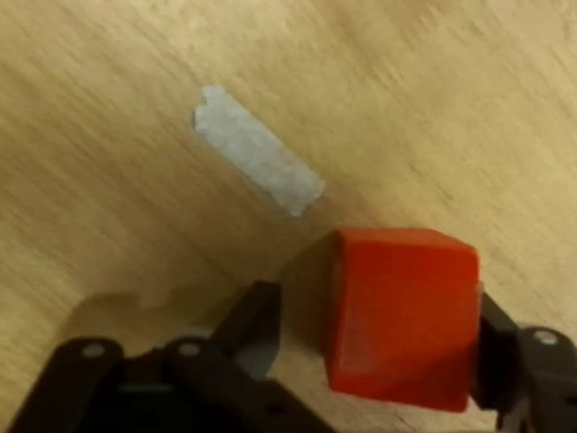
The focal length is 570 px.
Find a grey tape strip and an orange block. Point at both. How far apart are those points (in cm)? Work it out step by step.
Grey tape strip: at (260, 151), depth ≈ 15.3 cm
Orange block: at (403, 319), depth ≈ 14.0 cm
Offset in the image plane ≈ 5.6 cm
Depth offset = 15.3 - 14.0 = 1.3 cm
Distance = sqrt(offset in the image plane^2 + depth offset^2) = sqrt(5.6^2 + 1.3^2) = 5.7 cm
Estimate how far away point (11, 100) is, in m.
0.138
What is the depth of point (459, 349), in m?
0.139
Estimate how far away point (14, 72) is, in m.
0.137
